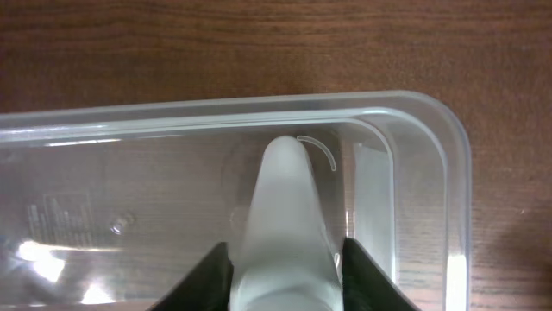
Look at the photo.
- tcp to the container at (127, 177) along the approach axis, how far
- 3 in
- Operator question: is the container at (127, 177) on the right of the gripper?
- no
